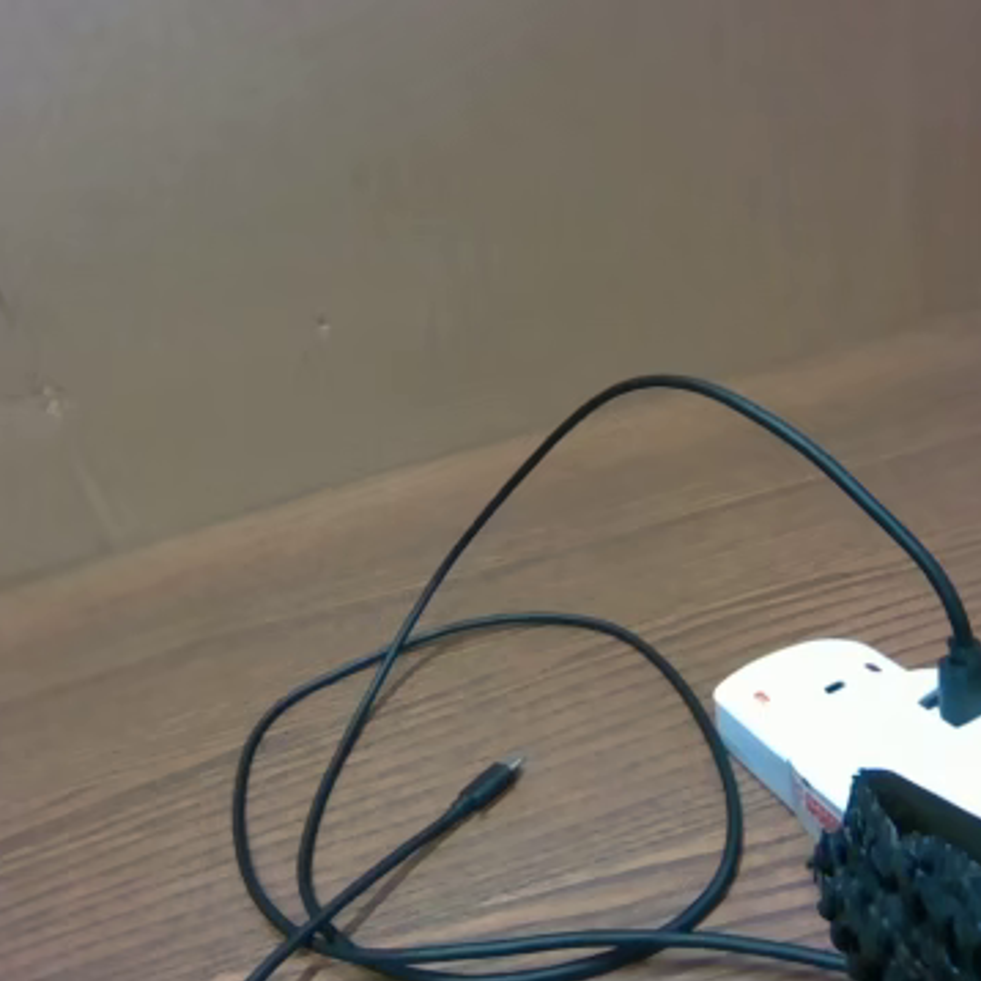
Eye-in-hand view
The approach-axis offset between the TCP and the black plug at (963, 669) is 14.1 cm.
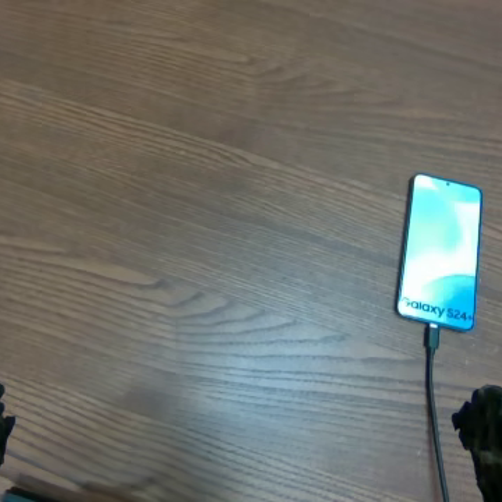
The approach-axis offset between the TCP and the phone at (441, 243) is 34.6 cm.
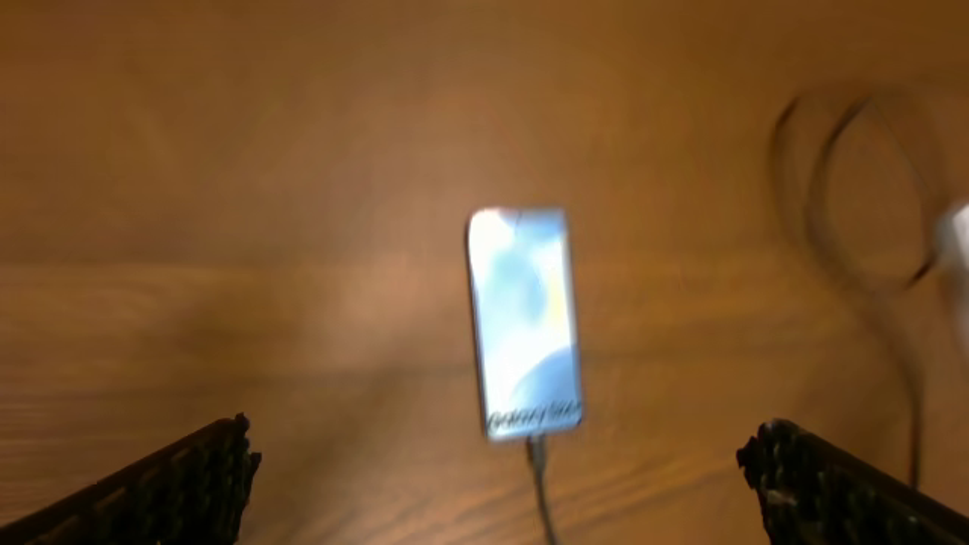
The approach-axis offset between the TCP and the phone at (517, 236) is 27.6 cm.
